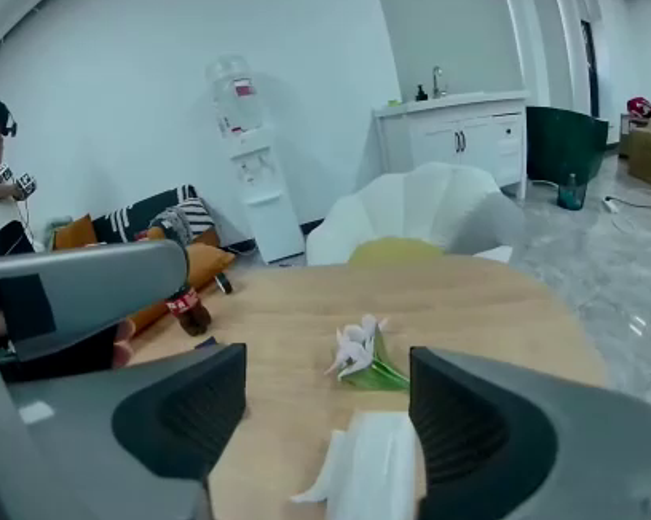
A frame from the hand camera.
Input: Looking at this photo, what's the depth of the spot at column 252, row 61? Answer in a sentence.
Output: The z-distance from the camera to the spot at column 252, row 61 is 1.23 m.
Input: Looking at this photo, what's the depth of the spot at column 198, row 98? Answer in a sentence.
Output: The z-distance from the camera to the spot at column 198, row 98 is 1.29 m.
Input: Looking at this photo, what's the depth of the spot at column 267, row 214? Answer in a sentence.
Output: The z-distance from the camera to the spot at column 267, row 214 is 1.44 m.
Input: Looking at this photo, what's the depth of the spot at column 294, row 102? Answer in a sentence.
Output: The z-distance from the camera to the spot at column 294, row 102 is 1.40 m.
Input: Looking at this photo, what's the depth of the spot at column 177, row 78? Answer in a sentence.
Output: The z-distance from the camera to the spot at column 177, row 78 is 1.20 m.
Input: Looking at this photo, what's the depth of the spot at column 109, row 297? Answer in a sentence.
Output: The z-distance from the camera to the spot at column 109, row 297 is 0.07 m.
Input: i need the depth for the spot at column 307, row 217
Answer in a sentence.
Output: The z-distance from the camera to the spot at column 307, row 217 is 1.82 m.
